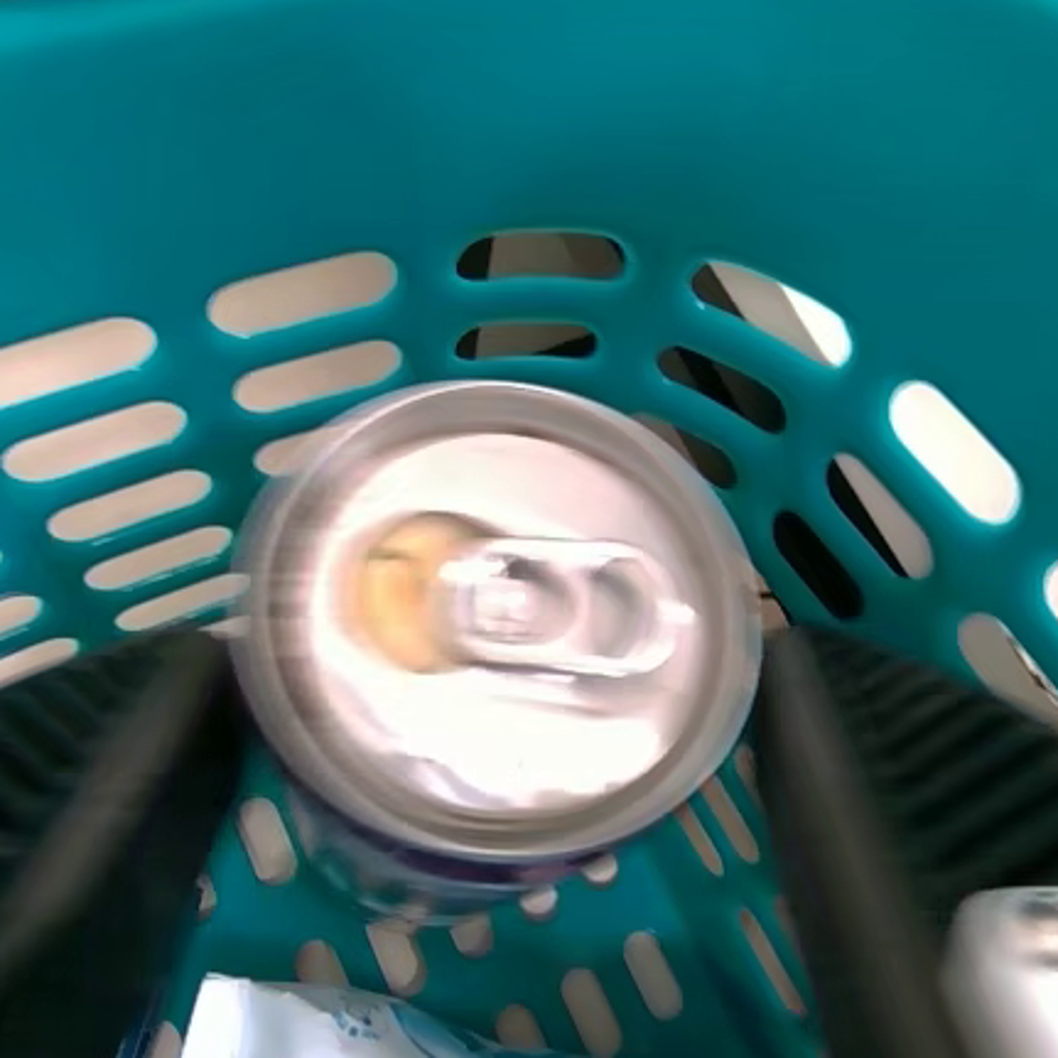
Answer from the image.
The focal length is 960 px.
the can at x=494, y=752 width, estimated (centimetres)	5.7
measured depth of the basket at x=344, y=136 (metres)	0.111
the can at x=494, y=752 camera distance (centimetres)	9.9
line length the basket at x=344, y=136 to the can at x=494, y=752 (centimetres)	7.3
